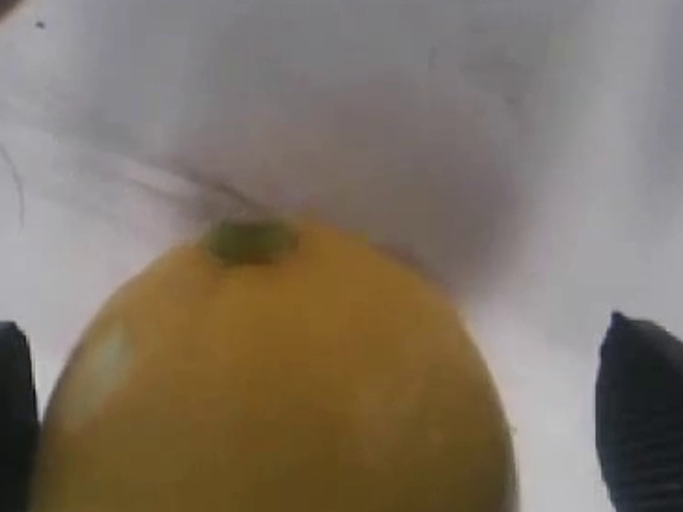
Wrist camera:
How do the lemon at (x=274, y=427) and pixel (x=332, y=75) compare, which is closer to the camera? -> lemon at (x=274, y=427)
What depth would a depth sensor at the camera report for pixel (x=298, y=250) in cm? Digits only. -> 10.7
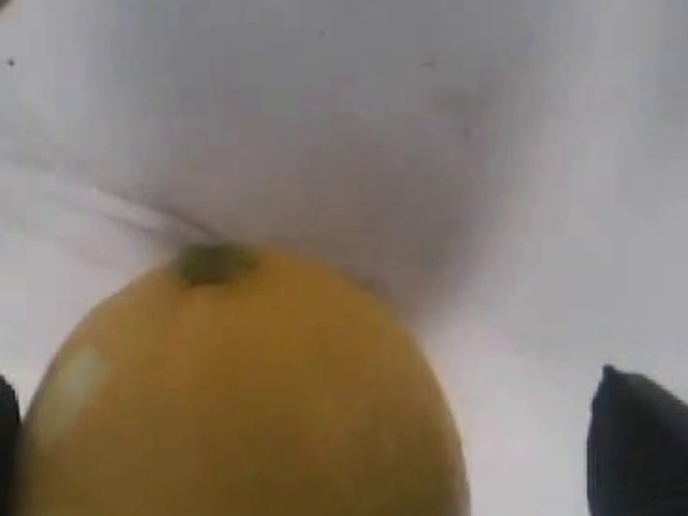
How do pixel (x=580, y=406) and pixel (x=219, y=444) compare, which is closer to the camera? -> pixel (x=219, y=444)
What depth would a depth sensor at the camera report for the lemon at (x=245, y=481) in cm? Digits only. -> 9.6
